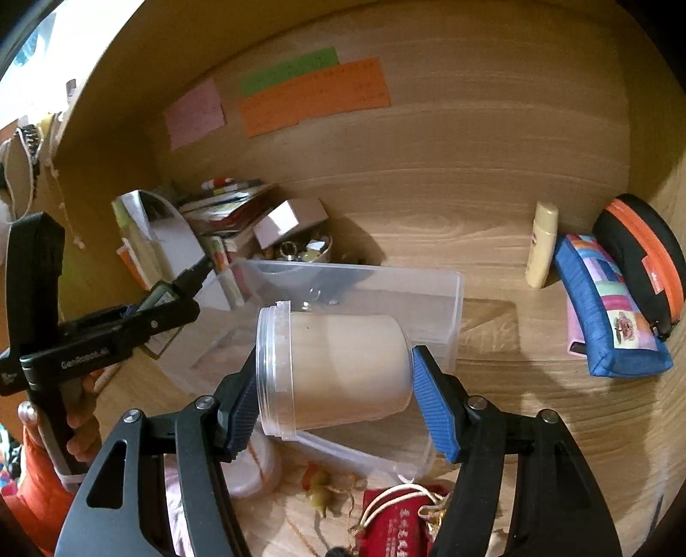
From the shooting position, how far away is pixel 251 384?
0.287ft

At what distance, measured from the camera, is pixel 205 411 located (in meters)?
0.07

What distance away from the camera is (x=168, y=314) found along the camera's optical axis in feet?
0.50

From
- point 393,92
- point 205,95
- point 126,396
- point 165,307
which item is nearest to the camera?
point 165,307

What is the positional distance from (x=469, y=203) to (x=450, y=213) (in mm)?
28

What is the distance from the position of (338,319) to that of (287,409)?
4.7 centimetres

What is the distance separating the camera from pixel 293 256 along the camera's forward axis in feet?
1.04

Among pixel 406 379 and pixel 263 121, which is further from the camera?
pixel 263 121

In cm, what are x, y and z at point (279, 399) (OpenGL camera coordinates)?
(-2.2, -4.3, -9.1)

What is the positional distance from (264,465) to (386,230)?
0.983 feet

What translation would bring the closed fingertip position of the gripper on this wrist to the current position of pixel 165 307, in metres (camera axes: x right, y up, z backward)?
(-0.118, 0.021, -0.022)

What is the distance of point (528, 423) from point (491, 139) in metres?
0.28

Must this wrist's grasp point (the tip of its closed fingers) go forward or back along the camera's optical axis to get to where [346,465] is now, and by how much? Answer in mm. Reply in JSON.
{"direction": "forward", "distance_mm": 28}

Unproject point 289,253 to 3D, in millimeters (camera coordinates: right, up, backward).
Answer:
(-60, 39, -319)

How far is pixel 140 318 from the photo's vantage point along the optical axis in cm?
13.0

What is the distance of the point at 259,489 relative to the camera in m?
0.14

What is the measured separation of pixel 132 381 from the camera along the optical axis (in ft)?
0.89

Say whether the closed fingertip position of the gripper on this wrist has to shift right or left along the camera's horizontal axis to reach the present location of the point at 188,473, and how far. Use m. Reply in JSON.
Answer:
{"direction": "left", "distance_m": 0.037}

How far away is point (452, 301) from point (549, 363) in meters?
0.12

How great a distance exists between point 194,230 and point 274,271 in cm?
12.5

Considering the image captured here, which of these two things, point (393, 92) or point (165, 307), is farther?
point (393, 92)

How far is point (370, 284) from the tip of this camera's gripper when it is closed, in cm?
12.3

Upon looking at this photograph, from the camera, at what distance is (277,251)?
0.33 metres

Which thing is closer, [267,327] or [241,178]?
[267,327]

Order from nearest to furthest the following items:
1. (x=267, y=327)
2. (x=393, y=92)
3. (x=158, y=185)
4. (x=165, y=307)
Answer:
1. (x=267, y=327)
2. (x=165, y=307)
3. (x=393, y=92)
4. (x=158, y=185)

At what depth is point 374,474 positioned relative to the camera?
147mm

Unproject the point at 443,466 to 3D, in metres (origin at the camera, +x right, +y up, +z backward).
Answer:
(0.075, -0.130, -0.147)
